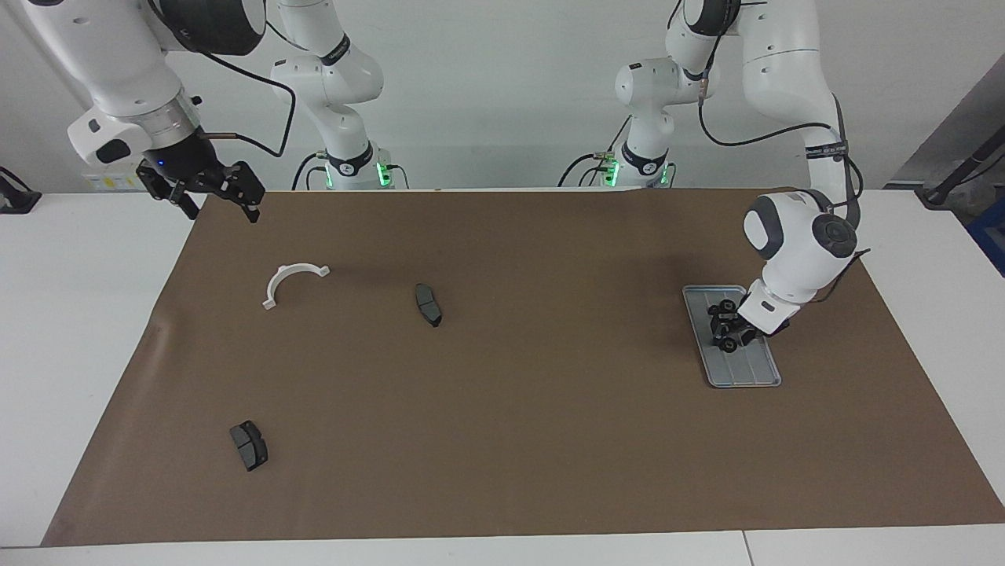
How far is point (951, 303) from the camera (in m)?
1.074
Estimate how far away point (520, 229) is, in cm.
117.1
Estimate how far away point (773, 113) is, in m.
0.782
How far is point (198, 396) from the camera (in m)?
0.905
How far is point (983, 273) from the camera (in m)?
1.129
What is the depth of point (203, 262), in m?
1.093
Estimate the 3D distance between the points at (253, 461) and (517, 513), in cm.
46.4
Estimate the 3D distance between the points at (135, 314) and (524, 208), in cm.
88.5
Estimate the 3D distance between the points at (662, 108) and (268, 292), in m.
1.005
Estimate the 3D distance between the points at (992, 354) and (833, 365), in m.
0.352
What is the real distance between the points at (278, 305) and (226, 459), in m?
0.320
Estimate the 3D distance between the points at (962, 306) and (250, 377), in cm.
152.2
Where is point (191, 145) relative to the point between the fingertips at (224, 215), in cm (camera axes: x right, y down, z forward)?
3.9, -6.6, -13.8
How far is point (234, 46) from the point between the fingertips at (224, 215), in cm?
26.9
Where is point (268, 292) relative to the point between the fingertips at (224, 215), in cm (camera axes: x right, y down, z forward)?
-8.6, 12.2, 31.0
